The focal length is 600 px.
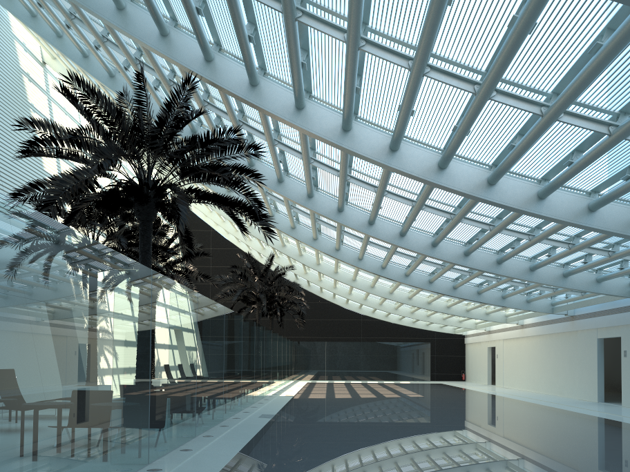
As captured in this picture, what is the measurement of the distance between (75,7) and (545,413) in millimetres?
15496

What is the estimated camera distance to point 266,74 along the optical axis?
39.4 feet

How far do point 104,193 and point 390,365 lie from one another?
3048 cm

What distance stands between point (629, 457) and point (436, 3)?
7.05m

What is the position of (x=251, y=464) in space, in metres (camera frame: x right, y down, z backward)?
(-0.90, 3.19, -8.10)

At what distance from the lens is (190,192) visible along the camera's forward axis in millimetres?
12131

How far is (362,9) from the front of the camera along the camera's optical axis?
7.88 m

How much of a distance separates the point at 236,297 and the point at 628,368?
56.2ft

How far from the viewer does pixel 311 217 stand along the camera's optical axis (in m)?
20.0

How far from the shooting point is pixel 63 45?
18.7 meters

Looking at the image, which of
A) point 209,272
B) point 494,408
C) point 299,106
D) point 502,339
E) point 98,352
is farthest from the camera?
point 209,272

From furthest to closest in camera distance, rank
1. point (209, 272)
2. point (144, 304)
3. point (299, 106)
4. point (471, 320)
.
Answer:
point (209, 272) → point (471, 320) → point (299, 106) → point (144, 304)

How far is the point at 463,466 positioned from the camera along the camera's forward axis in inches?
312

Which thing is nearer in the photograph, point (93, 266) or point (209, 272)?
point (93, 266)

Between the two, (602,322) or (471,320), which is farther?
(471,320)

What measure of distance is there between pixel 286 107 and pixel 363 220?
6.37 metres

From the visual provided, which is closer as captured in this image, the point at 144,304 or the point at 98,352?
the point at 98,352

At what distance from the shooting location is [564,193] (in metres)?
11.3

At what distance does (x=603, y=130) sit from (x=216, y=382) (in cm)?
866

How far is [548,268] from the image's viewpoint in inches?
673

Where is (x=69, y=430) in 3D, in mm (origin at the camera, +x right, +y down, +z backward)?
(-2298, 1811, -5465)

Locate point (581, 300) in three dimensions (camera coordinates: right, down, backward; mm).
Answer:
(9944, 2379, -22109)

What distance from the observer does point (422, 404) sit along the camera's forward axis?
19.4m
